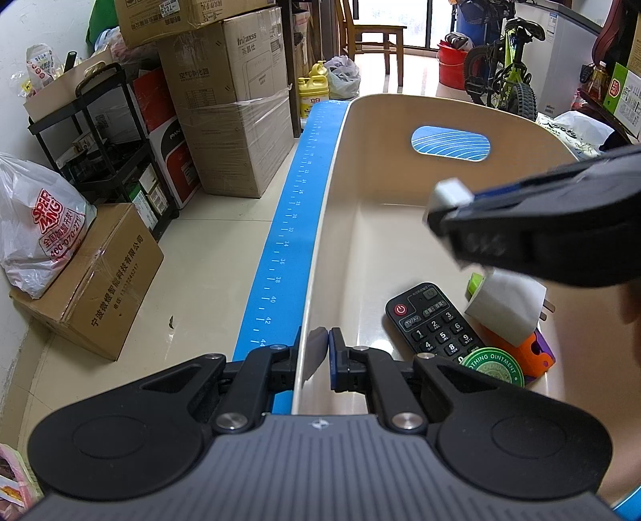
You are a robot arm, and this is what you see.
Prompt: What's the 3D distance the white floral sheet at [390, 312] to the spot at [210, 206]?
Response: Not in frame

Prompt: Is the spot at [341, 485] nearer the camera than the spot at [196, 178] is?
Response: Yes

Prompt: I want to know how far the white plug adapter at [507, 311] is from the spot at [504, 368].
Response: 3.8 cm

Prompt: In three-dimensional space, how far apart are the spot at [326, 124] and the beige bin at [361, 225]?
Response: 23.3 cm

